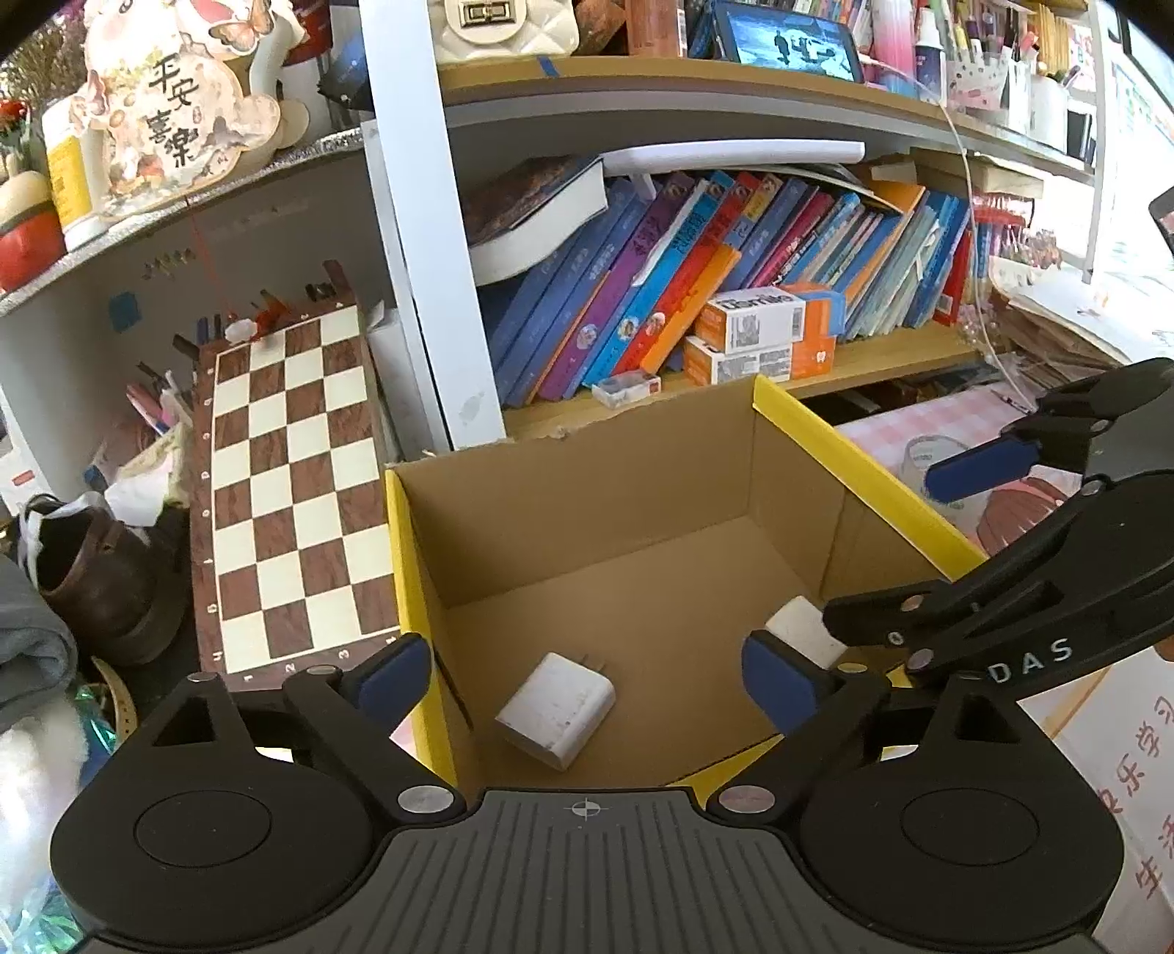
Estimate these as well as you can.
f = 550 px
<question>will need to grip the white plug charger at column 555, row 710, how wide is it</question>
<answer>4.5 cm.</answer>
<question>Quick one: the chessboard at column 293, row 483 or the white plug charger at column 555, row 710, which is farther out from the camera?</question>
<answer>The chessboard.</answer>
